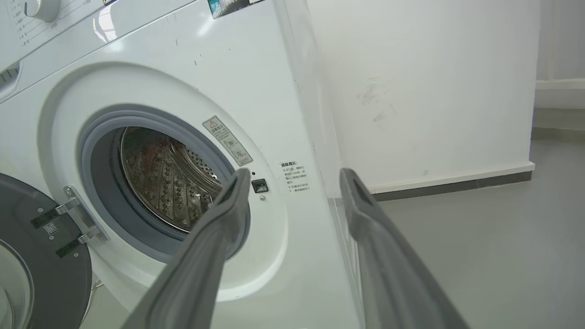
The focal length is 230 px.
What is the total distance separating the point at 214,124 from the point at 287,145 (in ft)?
0.37

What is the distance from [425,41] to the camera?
28.60 inches

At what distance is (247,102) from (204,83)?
59 millimetres

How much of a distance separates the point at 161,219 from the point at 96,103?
32.6cm

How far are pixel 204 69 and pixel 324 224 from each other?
0.27 meters

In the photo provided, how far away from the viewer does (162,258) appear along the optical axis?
1.593 ft

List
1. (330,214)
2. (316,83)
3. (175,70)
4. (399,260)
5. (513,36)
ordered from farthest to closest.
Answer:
(513,36), (316,83), (330,214), (175,70), (399,260)

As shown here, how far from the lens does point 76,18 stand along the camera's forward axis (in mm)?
277

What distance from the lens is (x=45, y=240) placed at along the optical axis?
405mm

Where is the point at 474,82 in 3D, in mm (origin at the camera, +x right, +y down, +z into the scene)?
(622, -268, 746)

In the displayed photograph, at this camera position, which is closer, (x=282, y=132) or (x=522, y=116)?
(x=282, y=132)

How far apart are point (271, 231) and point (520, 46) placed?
95.5 cm

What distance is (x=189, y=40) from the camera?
0.26m

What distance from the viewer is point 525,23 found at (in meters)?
0.65

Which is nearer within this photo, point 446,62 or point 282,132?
point 282,132

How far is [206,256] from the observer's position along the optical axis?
68mm

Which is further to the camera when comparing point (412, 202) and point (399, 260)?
point (412, 202)

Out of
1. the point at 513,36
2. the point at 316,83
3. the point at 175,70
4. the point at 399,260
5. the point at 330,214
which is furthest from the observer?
the point at 513,36

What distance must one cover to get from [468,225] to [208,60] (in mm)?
907

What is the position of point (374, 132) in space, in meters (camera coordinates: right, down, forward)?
(0.325, -0.115, 0.881)

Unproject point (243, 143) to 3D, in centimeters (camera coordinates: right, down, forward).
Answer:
(-6.9, -2.7, 32.7)

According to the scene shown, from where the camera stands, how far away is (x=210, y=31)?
253mm

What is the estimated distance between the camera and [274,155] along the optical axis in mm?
304
